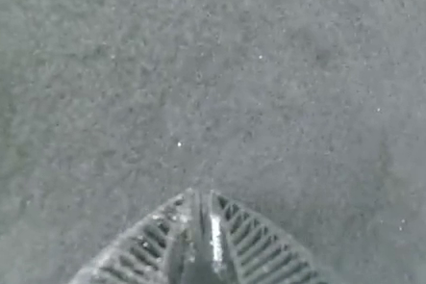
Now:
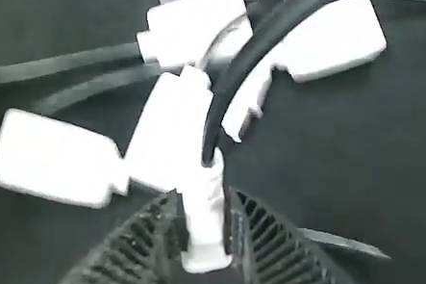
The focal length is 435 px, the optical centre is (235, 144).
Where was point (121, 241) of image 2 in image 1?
on the gripper
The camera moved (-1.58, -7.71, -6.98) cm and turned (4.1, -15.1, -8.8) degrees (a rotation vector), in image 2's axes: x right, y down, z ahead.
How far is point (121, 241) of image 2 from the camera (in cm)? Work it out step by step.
In image 1: it moves with the camera, so can't triangulate
Depth by eye ≈ 10.5 cm
